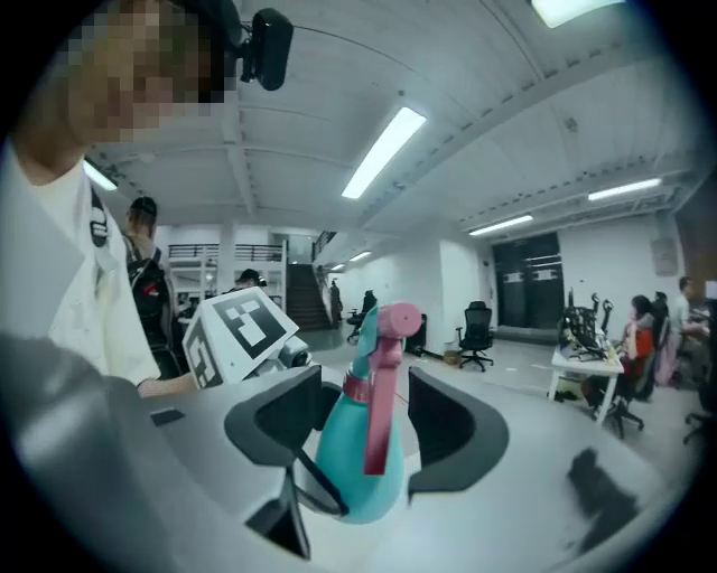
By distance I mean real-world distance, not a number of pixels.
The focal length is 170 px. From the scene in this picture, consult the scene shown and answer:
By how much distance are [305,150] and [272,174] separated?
63.7 cm

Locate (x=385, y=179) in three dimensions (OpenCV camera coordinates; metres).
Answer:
(0.325, -1.518, 2.157)

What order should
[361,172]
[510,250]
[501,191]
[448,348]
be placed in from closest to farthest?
1. [361,172]
2. [501,191]
3. [448,348]
4. [510,250]

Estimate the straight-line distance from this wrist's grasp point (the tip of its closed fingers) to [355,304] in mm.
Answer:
5569

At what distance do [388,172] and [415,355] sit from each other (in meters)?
3.48

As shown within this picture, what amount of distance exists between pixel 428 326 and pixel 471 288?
1375mm

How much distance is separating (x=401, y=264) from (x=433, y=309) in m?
1.42

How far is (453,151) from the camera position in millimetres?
1392

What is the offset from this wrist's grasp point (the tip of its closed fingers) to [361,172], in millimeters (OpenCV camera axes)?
(-11, -1203, 1417)

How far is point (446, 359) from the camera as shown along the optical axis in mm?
2919

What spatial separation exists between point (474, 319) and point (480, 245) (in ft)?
7.64

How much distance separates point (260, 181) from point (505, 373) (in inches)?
189.95

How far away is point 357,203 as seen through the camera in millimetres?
2796

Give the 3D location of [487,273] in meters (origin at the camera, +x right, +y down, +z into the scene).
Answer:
(3.516, -0.359, 4.131)

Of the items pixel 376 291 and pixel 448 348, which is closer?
pixel 448 348

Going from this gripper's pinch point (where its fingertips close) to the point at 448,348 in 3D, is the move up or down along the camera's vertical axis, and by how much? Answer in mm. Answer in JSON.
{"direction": "down", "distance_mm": 1208}

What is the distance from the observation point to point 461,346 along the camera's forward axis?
2684 mm

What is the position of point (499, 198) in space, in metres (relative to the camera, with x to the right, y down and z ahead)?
(2.428, -1.570, 2.334)

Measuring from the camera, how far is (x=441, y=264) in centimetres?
319.7

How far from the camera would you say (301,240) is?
5.93 meters

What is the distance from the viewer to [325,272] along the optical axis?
254.30 inches

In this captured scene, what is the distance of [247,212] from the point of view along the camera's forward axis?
2629 millimetres

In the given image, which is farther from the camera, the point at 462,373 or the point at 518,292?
the point at 518,292

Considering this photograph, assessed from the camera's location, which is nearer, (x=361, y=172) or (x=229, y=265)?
(x=361, y=172)

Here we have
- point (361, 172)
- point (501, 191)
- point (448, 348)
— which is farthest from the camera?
point (448, 348)

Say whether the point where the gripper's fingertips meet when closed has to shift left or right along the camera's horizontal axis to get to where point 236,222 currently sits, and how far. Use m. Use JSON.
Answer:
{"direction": "left", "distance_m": 2.330}

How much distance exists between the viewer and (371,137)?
1430mm
